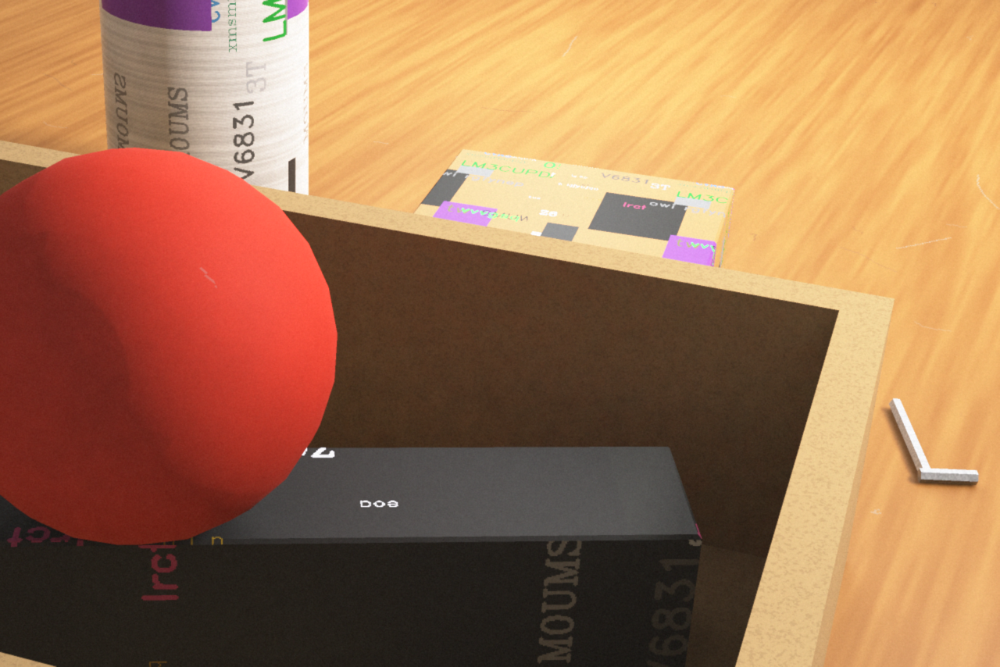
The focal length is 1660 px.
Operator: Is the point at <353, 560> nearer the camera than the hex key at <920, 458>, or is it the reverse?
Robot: the point at <353, 560>
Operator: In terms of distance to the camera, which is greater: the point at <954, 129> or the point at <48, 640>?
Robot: the point at <954, 129>
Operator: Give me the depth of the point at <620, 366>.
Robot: approx. 16.1 in
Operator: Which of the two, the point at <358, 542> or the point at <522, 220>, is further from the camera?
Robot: the point at <522, 220>
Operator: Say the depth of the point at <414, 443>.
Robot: approx. 17.2 in
